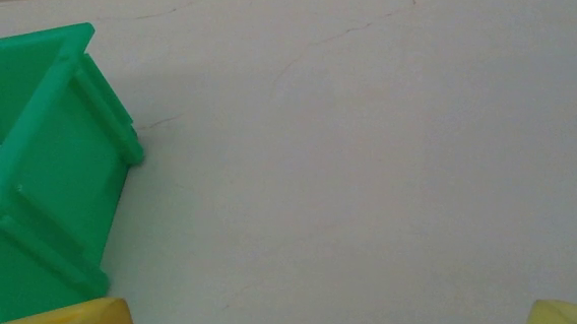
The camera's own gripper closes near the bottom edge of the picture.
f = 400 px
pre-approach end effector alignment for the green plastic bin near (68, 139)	left by 5 inches / up by 0 inches
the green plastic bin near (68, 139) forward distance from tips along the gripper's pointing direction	4 inches
